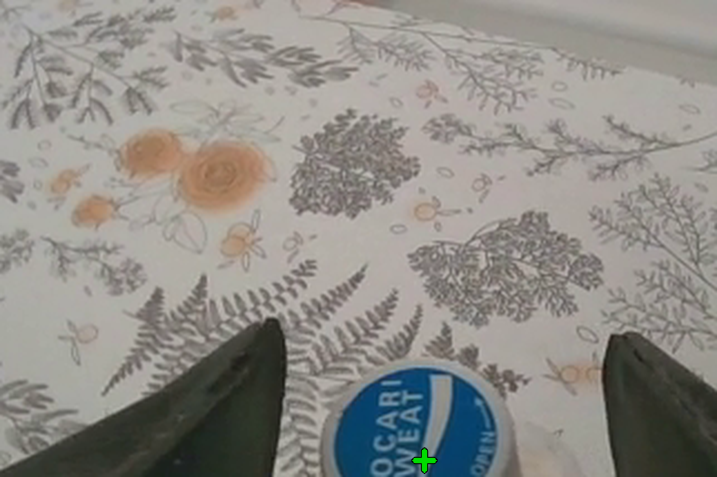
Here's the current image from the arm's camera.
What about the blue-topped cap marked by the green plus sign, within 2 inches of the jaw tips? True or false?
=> True.
